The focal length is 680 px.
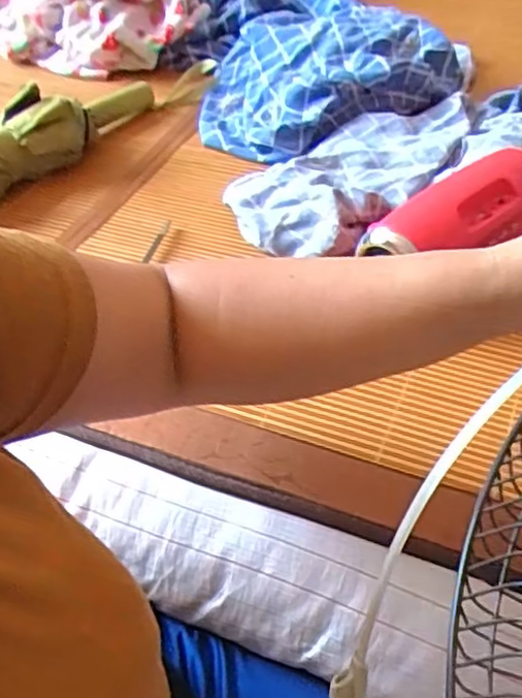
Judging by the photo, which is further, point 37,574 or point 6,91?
point 6,91

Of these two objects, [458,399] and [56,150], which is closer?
[458,399]

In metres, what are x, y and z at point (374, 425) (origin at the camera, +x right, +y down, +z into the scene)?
(0.081, 0.054, 0.475)

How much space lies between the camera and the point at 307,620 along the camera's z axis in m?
0.457

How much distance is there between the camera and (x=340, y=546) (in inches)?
17.76

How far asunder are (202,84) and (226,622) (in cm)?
68.3

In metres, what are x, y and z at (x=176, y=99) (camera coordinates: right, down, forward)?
(-0.108, -0.321, 0.883)

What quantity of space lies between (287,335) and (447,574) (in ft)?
0.632

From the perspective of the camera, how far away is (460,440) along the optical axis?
1.098 ft

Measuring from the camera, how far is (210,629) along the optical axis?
1.656 ft

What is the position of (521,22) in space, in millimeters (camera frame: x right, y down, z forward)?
(365, -457, 957)

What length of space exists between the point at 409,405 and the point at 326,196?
248mm

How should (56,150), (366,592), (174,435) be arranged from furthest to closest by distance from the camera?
1. (56,150)
2. (174,435)
3. (366,592)

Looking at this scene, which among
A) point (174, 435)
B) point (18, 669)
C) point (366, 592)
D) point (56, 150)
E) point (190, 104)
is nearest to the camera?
point (18, 669)

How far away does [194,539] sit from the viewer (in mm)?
477

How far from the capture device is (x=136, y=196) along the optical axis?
73.8cm

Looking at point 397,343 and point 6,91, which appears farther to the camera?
point 6,91

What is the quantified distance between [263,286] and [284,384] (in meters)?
0.058

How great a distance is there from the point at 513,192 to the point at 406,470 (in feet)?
0.881

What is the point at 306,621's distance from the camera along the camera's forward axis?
0.458 m

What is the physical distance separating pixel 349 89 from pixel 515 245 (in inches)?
18.53

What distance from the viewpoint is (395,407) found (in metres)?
0.469

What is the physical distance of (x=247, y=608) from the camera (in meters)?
0.471
